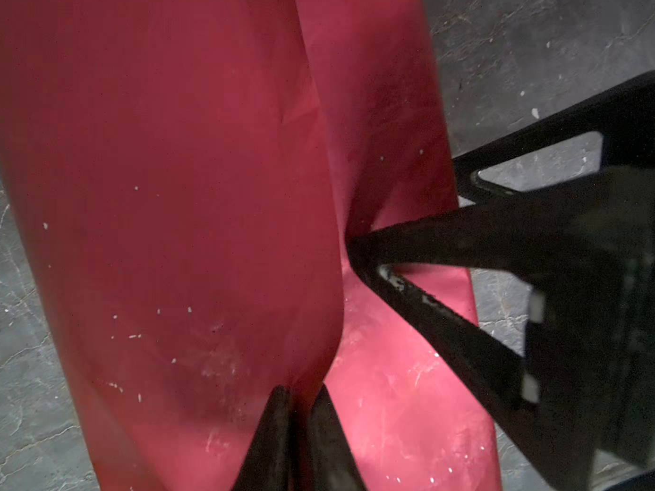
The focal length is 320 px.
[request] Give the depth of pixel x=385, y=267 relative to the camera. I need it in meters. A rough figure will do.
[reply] 0.11 m
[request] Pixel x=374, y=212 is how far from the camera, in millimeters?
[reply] 118 mm
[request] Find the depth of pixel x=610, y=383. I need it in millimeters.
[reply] 60 mm
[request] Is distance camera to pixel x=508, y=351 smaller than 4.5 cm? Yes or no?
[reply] no
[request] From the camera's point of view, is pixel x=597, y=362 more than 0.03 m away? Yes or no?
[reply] yes
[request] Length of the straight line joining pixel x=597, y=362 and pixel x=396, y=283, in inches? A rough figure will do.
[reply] 2 in
